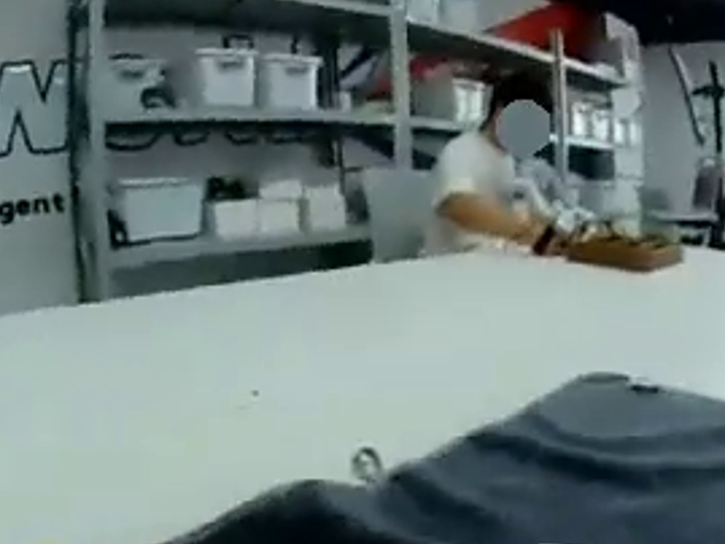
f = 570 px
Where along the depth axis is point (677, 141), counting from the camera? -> Approximately 5.50 meters
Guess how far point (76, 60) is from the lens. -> Approximately 2.34 meters
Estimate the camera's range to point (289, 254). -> Approximately 3.14 meters
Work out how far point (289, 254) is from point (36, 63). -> Approximately 1.68 meters
